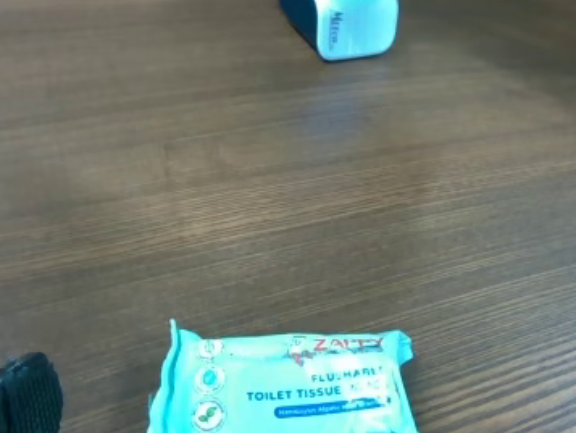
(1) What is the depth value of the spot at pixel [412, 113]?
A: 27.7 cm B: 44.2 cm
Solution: B
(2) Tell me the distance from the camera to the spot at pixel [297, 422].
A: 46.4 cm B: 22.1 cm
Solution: B
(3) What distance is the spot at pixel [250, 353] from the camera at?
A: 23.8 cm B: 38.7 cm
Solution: A
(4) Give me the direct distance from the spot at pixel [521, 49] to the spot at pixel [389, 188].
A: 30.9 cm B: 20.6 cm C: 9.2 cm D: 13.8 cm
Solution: A
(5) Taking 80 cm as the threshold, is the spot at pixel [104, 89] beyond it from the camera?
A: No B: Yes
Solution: A
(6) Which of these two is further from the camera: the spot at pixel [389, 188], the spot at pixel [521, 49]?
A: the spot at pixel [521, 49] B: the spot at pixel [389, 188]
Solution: A
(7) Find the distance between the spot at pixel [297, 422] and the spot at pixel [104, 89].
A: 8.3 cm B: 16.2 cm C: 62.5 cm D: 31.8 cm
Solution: D
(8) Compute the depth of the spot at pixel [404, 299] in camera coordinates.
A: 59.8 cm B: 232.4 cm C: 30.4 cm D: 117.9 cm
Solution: C
